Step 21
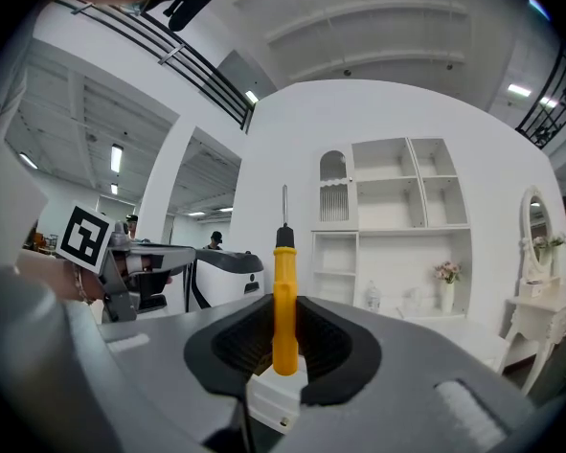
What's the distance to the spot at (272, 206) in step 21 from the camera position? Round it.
Judging by eye, the spot at (272, 206) in step 21 is 1.4 meters from the camera.

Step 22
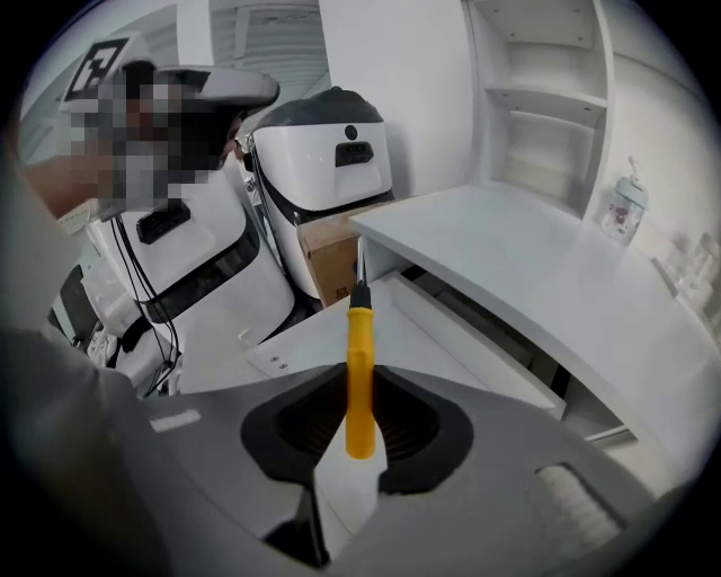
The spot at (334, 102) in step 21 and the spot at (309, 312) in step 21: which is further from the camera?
Looking at the spot at (334, 102) in step 21 and the spot at (309, 312) in step 21, the one further back is the spot at (334, 102) in step 21.

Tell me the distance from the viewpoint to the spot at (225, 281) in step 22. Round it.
Relative to the camera, the spot at (225, 281) in step 22 sits at a depth of 0.5 meters.

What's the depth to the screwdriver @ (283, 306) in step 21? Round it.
Seen from the camera, the screwdriver @ (283, 306) in step 21 lies at a depth of 0.1 meters.

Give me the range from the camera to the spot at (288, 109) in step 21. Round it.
Measured from the camera, the spot at (288, 109) in step 21 is 1.6 meters away.

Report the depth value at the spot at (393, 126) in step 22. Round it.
Seen from the camera, the spot at (393, 126) in step 22 lies at a depth of 0.6 meters.

